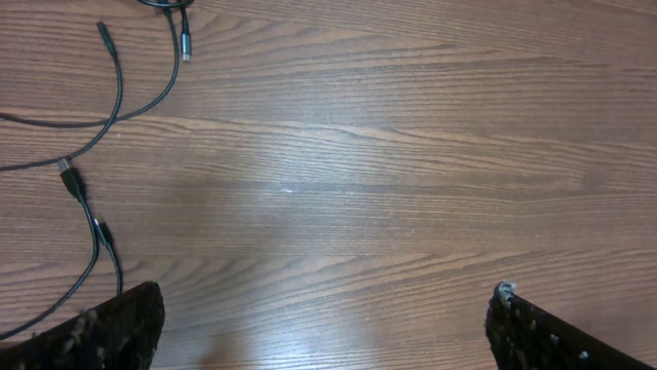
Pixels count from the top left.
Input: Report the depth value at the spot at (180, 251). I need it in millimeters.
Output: Approximately 378 millimeters
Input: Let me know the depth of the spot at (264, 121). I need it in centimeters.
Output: Approximately 39.7 centimeters
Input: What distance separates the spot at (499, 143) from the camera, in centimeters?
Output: Approximately 46.7 centimeters
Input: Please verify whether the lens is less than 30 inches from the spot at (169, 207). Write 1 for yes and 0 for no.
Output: 1
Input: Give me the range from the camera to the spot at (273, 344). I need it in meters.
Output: Approximately 0.402 meters
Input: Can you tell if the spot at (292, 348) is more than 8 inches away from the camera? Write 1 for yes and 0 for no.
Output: 1
